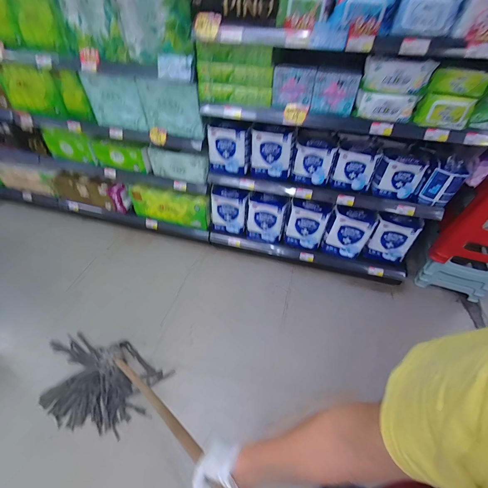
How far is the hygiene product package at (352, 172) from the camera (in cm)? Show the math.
Edge pixels: (330, 185), (380, 154)
True size ~ 31.0 cm
Size in the image = sqrt((380 - 330)**2 + (185 - 154)**2) = 59 px
Focal length ~ 260 px
Depth = focal length * true size / size in the image = 260 * 31.0 / 59 = 136.6 cm
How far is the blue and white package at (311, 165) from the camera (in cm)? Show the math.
Edge pixels: (317, 138), (310, 184)
True size ~ 24.8 cm
Size in the image = sqrt((317 - 310)**2 + (184 - 138)**2) = 47 px
Depth = focal length * true size / size in the image = 260 * 24.8 / 47 = 137.2 cm
